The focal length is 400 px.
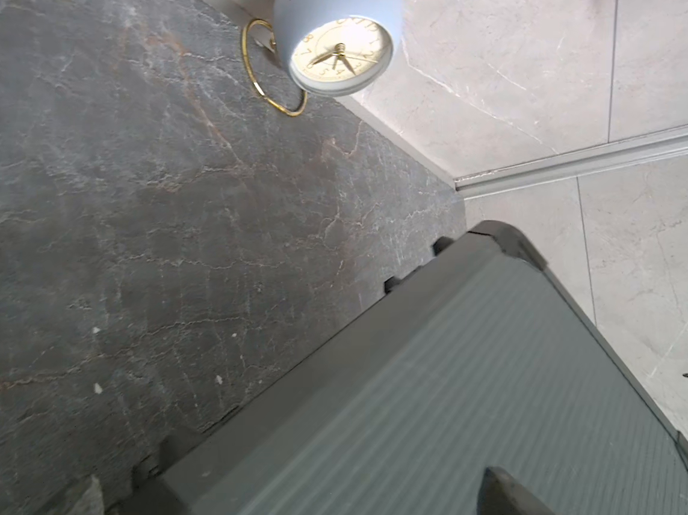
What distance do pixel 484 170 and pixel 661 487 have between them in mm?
554

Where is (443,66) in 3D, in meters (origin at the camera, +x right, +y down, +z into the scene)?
(0.096, -0.179, 0.429)

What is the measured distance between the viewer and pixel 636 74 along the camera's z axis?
1.621ft

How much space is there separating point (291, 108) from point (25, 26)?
19.6cm

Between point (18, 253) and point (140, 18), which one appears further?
point (140, 18)

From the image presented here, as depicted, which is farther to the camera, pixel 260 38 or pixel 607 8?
pixel 607 8

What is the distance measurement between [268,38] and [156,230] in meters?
0.18

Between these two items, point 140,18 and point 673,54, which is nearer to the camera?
point 140,18

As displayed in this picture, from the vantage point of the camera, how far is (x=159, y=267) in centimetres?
20.0

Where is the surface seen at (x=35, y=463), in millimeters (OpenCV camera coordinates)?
(-120, 75, 140)

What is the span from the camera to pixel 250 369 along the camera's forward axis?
0.821 ft

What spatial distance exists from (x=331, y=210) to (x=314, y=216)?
2.9 centimetres

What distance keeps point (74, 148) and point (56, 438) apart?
11.8 cm

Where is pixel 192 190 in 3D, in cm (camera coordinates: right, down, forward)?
(-8.9, -3.6, 22.7)

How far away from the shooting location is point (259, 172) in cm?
28.4

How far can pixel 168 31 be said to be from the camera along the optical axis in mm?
224

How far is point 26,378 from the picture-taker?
0.14m

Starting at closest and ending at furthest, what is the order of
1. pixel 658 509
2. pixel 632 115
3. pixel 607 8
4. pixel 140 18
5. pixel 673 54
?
pixel 140 18 < pixel 658 509 < pixel 607 8 < pixel 673 54 < pixel 632 115

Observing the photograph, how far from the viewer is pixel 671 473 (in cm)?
27.1

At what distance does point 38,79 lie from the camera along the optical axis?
0.16 meters

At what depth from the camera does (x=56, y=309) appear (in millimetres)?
153

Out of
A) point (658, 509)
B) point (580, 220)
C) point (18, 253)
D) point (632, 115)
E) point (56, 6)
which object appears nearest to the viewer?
point (18, 253)

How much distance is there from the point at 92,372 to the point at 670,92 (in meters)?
0.66
